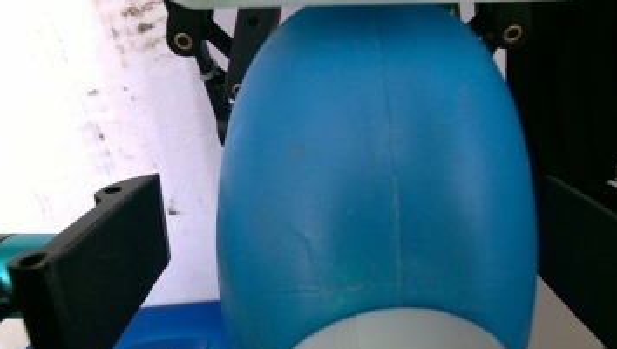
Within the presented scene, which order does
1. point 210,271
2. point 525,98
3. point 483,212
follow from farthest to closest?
point 525,98, point 210,271, point 483,212

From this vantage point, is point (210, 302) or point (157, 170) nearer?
point (157, 170)

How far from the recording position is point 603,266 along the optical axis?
0.07 metres

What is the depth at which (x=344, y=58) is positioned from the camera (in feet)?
0.20

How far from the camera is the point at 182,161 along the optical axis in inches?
11.25

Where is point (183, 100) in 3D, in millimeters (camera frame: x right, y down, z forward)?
(-89, -53, 271)

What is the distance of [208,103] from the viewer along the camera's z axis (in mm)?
272

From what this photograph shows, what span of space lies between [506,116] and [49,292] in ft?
0.27

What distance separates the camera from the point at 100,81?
0.27 m

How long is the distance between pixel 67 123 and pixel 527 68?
0.38 m

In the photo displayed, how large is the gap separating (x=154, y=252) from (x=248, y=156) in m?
0.04

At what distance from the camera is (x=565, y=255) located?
3.33 inches

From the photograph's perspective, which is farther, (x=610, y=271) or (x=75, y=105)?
(x=75, y=105)

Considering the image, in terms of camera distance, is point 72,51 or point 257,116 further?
point 72,51

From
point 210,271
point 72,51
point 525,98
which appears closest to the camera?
point 72,51

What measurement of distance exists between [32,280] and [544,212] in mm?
106

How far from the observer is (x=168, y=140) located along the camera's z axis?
28.1cm

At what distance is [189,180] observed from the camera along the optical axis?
291mm

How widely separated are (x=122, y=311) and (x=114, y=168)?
237 mm

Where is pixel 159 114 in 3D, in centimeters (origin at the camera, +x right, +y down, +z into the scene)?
(-10.8, -4.3, 27.5)

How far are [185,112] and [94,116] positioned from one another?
6.6cm

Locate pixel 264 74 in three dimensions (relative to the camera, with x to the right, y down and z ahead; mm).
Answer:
(-8, -17, 66)

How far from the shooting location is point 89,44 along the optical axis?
25.9cm
